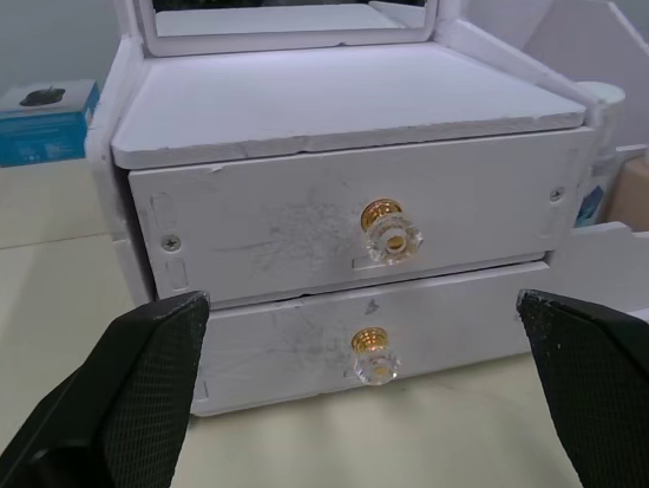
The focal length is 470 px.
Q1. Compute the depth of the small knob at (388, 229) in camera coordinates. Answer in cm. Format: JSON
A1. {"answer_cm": 16.0}

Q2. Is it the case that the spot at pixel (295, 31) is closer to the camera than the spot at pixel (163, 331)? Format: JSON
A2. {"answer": false}

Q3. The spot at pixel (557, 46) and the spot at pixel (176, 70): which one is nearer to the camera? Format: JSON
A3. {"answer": "spot at pixel (176, 70)"}

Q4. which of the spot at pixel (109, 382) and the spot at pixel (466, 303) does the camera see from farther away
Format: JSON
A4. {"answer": "spot at pixel (466, 303)"}

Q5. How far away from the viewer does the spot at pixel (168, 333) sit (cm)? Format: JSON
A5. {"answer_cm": 7.7}

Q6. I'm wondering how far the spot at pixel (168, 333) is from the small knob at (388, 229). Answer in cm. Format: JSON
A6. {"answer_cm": 9.8}

